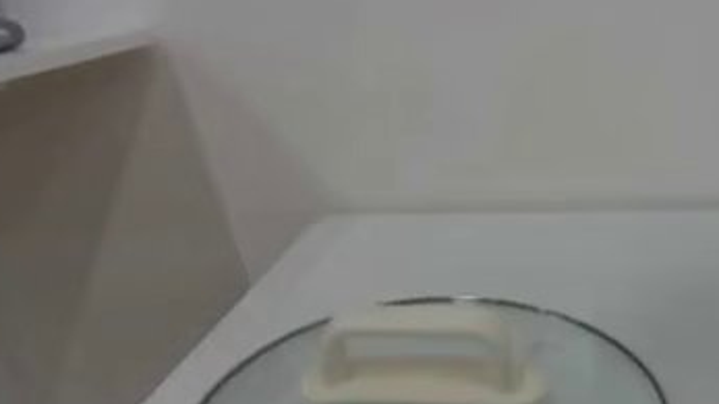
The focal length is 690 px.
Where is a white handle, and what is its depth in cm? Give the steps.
Pixel: (481, 378)
Opposite edges: (321, 351), (520, 359)
Size in the image = √((520 - 321)² + (359 - 351)²) = 199 px
Actual size ≈ 11.1 cm
Distance from the camera = focal length × actual size / size in the image = 690 × 11.1 / 199 = 38.5 cm
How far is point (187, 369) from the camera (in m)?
0.470
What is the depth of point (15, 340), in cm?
89.7
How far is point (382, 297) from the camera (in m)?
0.540
